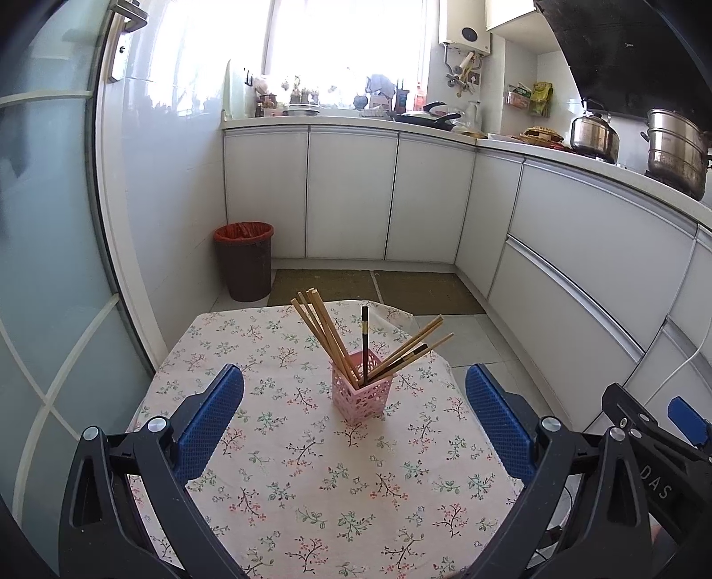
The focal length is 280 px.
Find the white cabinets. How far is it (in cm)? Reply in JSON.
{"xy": [352, 196], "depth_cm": 119.9}
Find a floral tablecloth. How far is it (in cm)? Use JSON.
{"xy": [312, 481], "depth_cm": 31.8}
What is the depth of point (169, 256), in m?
0.694
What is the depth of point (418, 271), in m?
1.457
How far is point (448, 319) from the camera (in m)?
1.128
